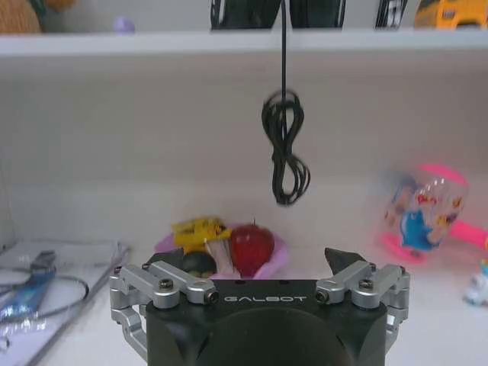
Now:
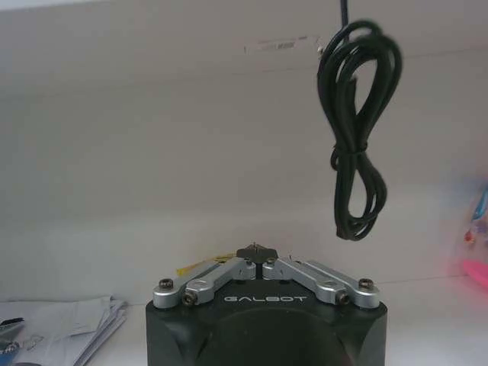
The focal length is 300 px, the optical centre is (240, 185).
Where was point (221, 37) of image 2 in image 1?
[214, 66]
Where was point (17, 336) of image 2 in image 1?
[54, 262]
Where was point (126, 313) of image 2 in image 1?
[130, 254]
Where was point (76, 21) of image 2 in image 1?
[123, 58]
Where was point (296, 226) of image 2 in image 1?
[263, 198]
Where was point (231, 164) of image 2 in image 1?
[217, 148]
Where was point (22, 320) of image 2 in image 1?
[54, 253]
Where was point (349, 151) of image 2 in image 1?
[279, 155]
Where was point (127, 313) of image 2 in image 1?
[131, 254]
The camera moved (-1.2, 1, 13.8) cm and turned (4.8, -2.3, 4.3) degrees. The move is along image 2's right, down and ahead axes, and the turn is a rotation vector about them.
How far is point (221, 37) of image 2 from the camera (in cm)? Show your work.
Same point in image 1: (214, 66)
Lens distortion: small
Without the rotation = (214, 66) rotated by (-4.8, 2.3, -4.3) degrees = (219, 96)
Shift in y = 96 - 37 = 59 px
Pixels from centre = 96 - 185 = -89 px
Depth = (focal length * move down - pixels from centre * move ahead) / shift = (300 * 1 - (-89) * 13.8) / 59 = (300 - (-1228.2)) / 59 = 1528.2 / 59 = 25.9 cm
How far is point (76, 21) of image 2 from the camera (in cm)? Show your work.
Same point in image 1: (123, 58)
Lens distortion: small
Without the rotation = (123, 58) rotated by (-4.8, 2.3, -4.3) degrees = (132, 96)
Shift in y = 96 - 21 = 75 px
Pixels from centre = 96 - 185 = -89 px
Depth = (focal length * move down - pixels from centre * move ahead) / shift = (300 * 1 - (-89) * 13.8) / 75 = (300 - (-1228.2)) / 75 = 1528.2 / 75 = 20.4 cm
